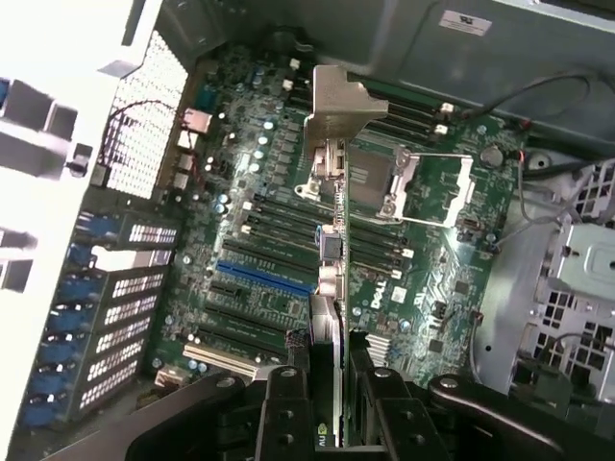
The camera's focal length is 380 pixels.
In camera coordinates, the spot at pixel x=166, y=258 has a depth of 34.1 centimeters.
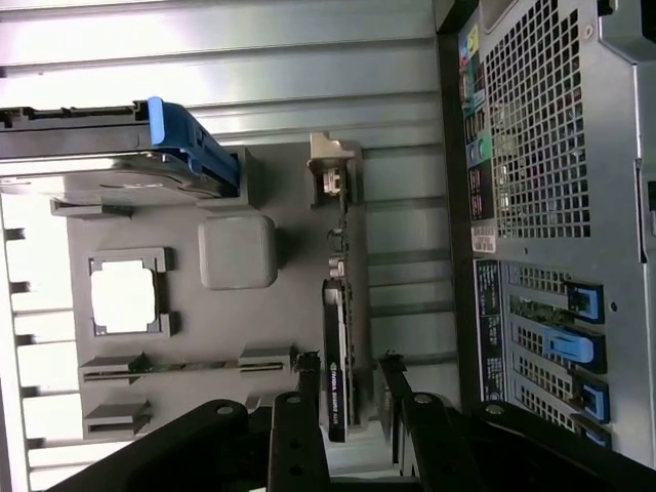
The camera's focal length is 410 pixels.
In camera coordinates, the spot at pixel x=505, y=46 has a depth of 21.7 centimeters.
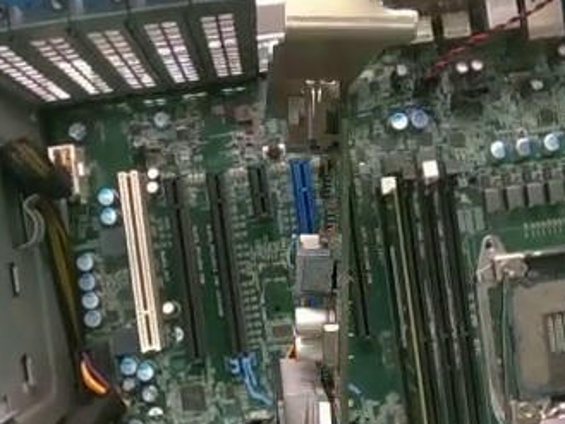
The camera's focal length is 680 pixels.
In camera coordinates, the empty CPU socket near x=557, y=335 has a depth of 32.7 centimeters.
